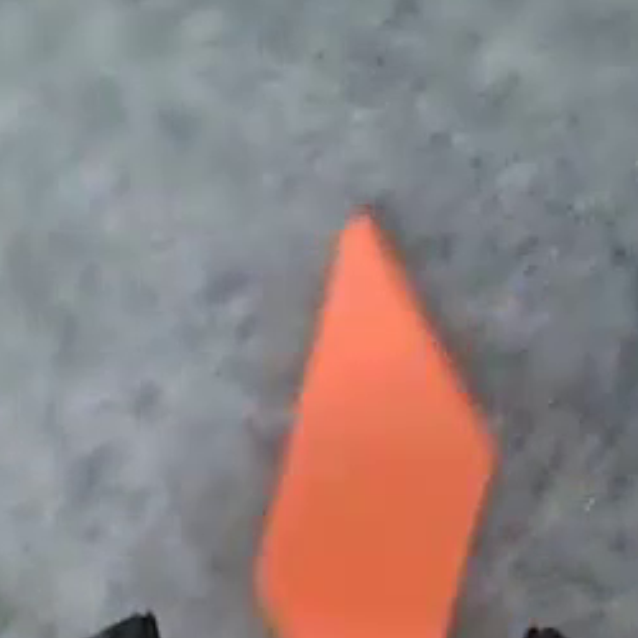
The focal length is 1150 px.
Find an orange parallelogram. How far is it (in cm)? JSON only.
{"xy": [376, 501], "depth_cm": 14.7}
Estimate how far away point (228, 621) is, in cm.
15.5
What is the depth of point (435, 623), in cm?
14.9
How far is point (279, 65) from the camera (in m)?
0.15
